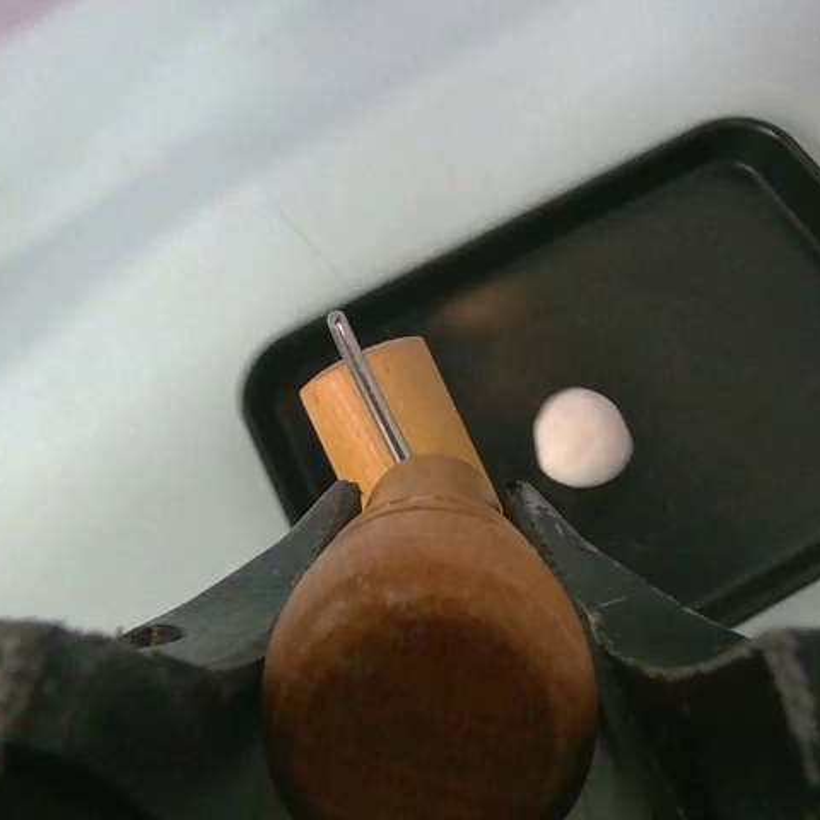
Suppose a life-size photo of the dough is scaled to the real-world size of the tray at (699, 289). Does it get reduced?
no

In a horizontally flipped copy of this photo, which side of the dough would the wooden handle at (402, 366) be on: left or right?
right

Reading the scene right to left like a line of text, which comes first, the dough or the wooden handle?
the dough

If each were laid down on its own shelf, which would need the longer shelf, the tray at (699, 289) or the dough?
the tray

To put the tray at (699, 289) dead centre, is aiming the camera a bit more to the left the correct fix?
no

